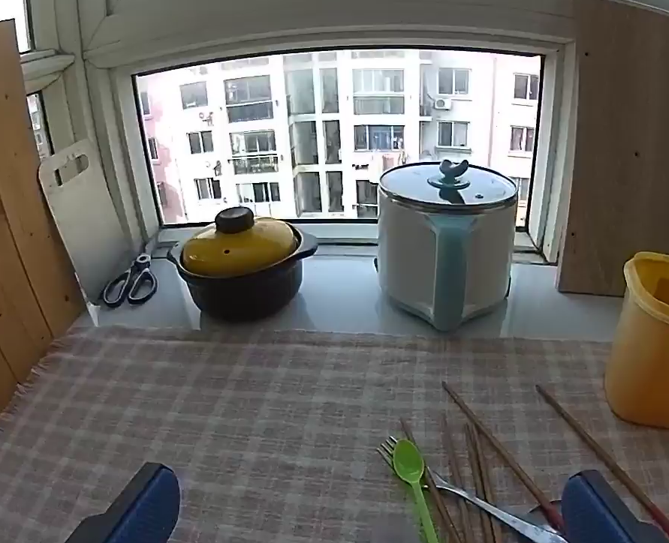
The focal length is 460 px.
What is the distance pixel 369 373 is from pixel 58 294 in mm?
446

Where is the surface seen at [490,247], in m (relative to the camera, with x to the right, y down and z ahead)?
(0.171, -0.029, 0.492)

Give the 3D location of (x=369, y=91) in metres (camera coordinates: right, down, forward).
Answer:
(0.047, -0.267, 0.646)

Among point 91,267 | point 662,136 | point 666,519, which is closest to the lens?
point 666,519

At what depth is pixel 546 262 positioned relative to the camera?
658mm

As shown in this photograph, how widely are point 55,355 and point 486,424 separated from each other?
0.530 metres

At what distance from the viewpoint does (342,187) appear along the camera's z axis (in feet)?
2.392

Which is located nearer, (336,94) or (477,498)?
(477,498)

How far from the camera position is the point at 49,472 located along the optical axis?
36.4 cm

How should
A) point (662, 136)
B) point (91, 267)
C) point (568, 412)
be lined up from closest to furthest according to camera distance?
point (568, 412)
point (662, 136)
point (91, 267)

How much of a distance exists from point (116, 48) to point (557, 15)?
0.609m

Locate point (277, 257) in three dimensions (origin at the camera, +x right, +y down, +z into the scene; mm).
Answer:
(-67, -17, 545)

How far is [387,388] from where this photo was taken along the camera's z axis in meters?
0.444

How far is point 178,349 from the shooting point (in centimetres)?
52.3

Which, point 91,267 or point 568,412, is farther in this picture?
point 91,267

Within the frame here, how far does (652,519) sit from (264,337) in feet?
1.470

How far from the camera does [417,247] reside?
1.627ft

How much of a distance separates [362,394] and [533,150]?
1.495ft

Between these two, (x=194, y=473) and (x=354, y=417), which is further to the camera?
(x=354, y=417)

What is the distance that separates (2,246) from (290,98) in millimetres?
452

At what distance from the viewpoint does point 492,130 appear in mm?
642

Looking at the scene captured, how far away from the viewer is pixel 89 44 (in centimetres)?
58.4

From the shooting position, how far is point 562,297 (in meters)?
0.572
